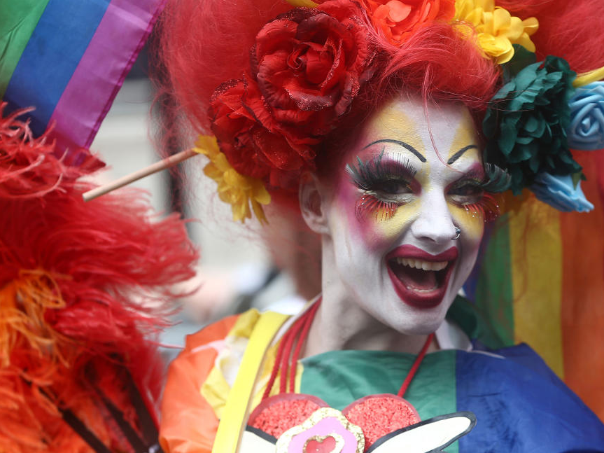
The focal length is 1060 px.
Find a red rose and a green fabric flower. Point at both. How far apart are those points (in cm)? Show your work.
Red rose: at (313, 63), depth ≈ 87.5 cm
Green fabric flower: at (531, 123), depth ≈ 90.6 cm
Gap across the image ≈ 19.2 cm
Depth gap = 90.6 - 87.5 = 3.1 cm
Total distance = √(gap across the image² + depth gap²) = √(19.2² + 3.1²) = 19.4 cm
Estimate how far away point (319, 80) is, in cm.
88.3
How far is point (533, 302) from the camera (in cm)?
113.2
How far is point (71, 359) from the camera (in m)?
1.029
